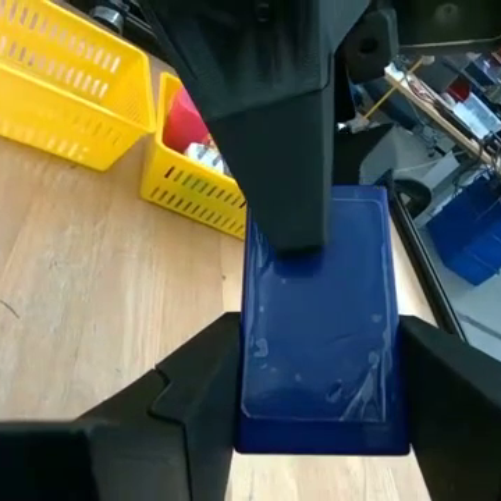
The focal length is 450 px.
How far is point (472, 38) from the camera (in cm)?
16.3
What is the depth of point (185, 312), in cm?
29.9
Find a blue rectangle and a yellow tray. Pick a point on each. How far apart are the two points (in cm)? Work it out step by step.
Blue rectangle: pixel (322, 405), depth ≈ 8.7 cm
Yellow tray: pixel (7, 48), depth ≈ 33.4 cm
Difference across the image ≈ 27.6 cm
Depth difference = 33.4 - 8.7 = 24.7 cm
Total distance = √(difference across the image² + depth difference²) = √(27.6² + 24.7²) = 37.0 cm
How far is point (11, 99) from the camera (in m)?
0.268
